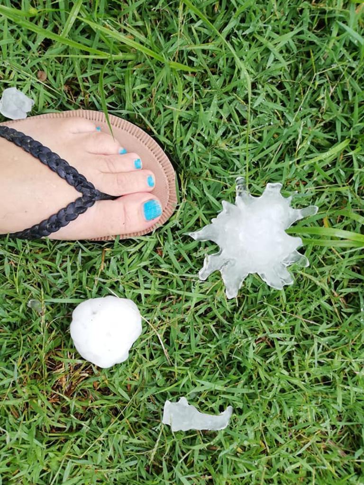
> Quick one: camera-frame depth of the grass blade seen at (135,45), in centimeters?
47.8 centimetres
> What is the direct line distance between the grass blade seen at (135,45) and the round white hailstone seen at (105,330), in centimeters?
20.6 centimetres
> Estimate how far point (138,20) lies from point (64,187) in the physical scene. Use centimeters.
13.7 centimetres
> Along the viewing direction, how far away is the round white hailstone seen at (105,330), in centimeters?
48.6 centimetres
